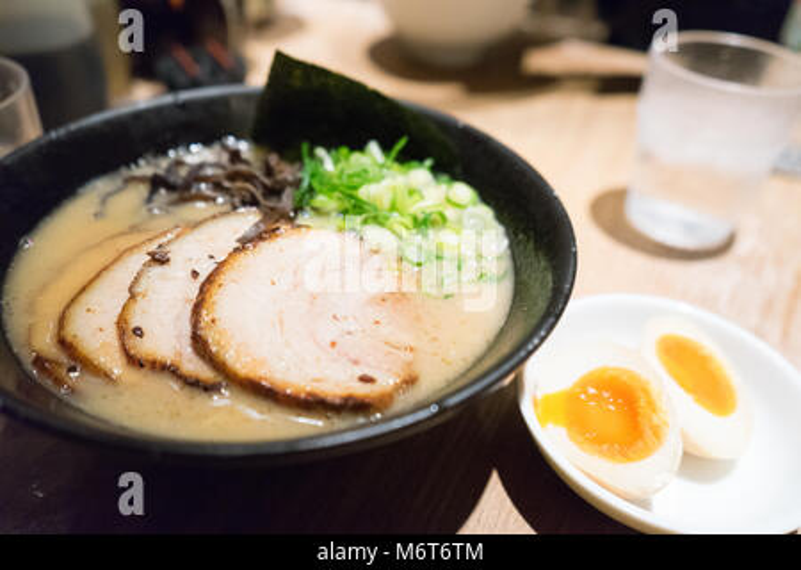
**Question:** Not the length, the width: how wide is the orange egg yolk at [607, 414], in cm?
**Answer:** about 2.9 centimetres

**Question:** Okay, and how long is the nori seaweed sheet, in cm?
**Answer:** about 8.2 centimetres

**Question:** Looking at the picture, what's the actual width of the sliced pork at [308, 319], in cm?
**Answer:** about 7.1 centimetres

**Question:** Looking at the soft boiled egg half at [609, 417], how wide is it, in cm?
**Answer:** about 4.0 centimetres

**Question:** I want to know how far the orange egg yolk at [607, 414] is from the camera. Measure in cm.
**Answer:** about 29.6 centimetres

